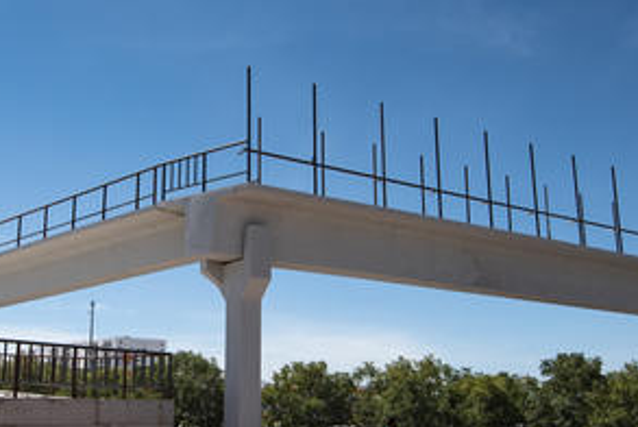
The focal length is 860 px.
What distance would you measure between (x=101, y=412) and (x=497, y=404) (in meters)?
49.9

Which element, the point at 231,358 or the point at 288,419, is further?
the point at 288,419

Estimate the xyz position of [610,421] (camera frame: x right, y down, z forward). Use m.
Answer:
(19.51, 13.95, 60.68)

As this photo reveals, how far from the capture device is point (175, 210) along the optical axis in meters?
18.8

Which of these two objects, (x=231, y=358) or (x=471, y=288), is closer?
(x=231, y=358)

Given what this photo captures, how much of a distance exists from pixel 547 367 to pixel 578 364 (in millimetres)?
2298

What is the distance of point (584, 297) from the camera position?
84.3ft

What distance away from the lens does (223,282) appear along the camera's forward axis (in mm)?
18395

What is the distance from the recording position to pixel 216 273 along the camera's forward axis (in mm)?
18326

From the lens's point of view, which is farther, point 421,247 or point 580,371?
point 580,371

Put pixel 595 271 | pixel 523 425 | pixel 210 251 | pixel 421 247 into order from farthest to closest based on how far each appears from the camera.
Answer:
1. pixel 523 425
2. pixel 595 271
3. pixel 421 247
4. pixel 210 251

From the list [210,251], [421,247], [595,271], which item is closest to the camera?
[210,251]

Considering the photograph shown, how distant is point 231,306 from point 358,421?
51.8 metres

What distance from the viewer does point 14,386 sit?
57.5ft

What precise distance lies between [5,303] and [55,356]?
965 cm

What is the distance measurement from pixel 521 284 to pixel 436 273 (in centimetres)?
329

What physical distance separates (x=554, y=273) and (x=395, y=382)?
43.0 m

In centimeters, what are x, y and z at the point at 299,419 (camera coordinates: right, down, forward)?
(-162, 1572, 6707)

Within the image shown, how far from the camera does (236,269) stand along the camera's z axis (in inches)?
711

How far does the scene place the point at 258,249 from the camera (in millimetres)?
18028

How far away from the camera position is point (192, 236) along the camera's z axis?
59.2ft

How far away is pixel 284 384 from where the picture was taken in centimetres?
6871

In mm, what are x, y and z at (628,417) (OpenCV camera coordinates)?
(20512, 13545, 60258)
